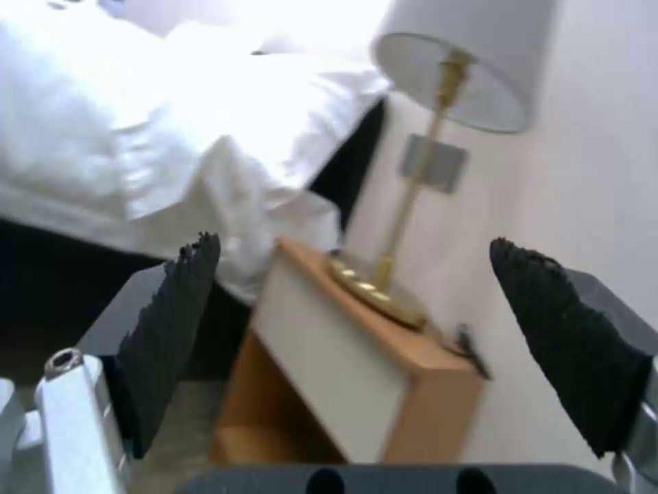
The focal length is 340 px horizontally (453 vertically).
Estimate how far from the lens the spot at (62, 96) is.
49.2 cm.
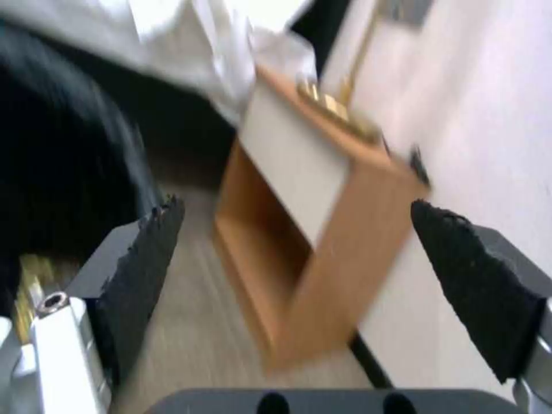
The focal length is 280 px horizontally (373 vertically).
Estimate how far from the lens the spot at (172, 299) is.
67.9 cm.
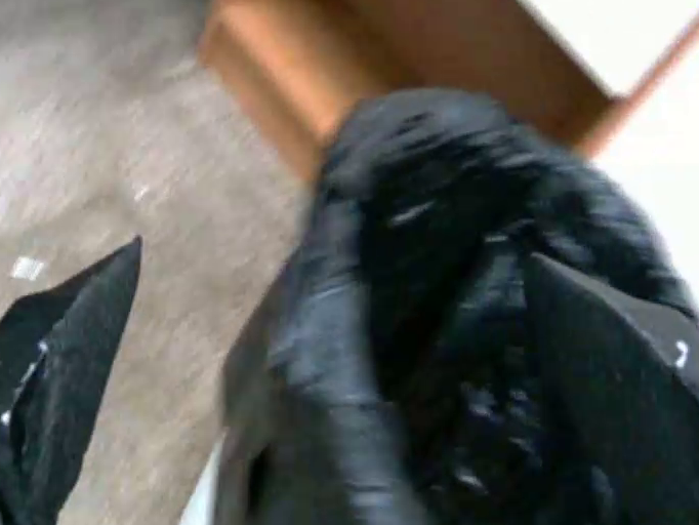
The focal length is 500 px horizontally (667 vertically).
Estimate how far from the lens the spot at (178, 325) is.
41.9 cm.
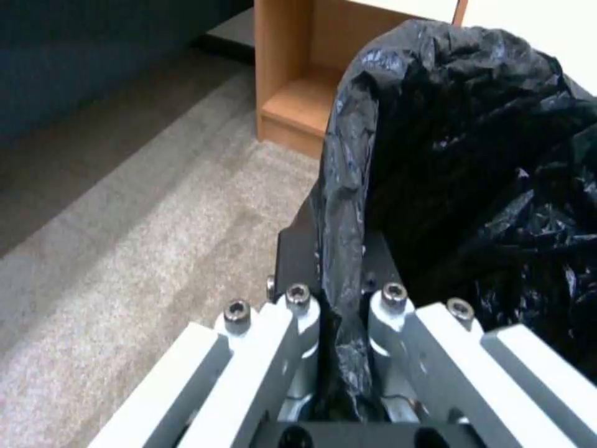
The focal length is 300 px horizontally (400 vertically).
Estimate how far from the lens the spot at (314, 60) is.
92.5 cm.
